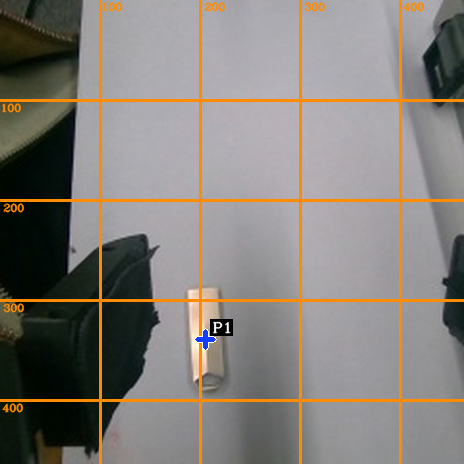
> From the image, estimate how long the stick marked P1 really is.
1.5 inches
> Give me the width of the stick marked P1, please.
0.5 inches
